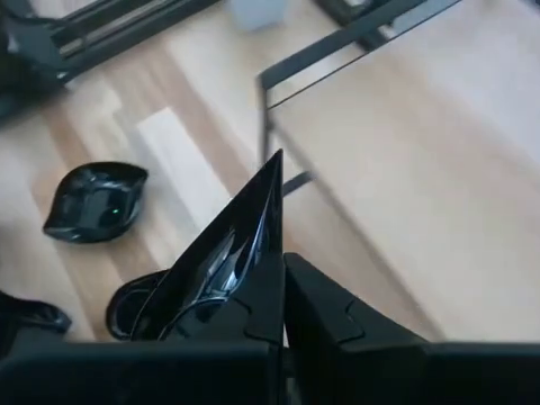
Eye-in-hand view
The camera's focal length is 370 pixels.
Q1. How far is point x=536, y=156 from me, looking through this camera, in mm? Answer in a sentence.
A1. From the viewpoint of this photo, point x=536, y=156 is 219 mm away.

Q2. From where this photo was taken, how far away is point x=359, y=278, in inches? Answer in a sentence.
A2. Point x=359, y=278 lies at roughly 13.4 in from the camera.

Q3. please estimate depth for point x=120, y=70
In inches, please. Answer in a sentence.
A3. The camera is separated from point x=120, y=70 by 16.8 in.

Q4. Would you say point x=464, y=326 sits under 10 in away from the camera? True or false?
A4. True

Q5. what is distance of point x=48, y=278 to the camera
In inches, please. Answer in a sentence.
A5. Point x=48, y=278 appears at a camera distance of 13.2 in.

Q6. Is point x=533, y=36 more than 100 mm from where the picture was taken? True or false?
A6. True

